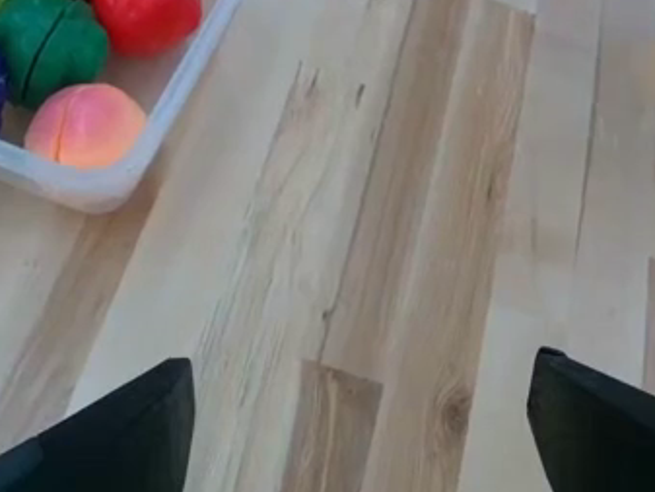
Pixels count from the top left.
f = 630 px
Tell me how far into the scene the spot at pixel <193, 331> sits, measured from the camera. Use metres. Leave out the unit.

0.285

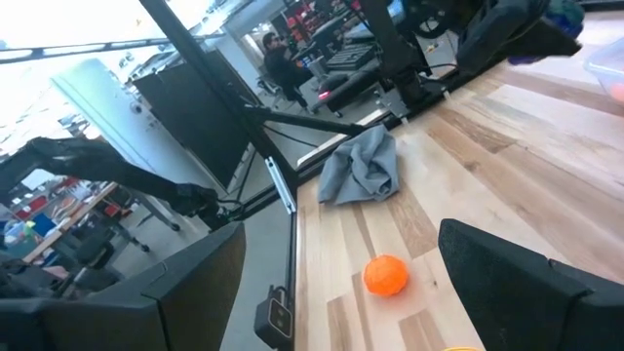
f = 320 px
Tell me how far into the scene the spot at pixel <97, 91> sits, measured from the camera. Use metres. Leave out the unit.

3.796

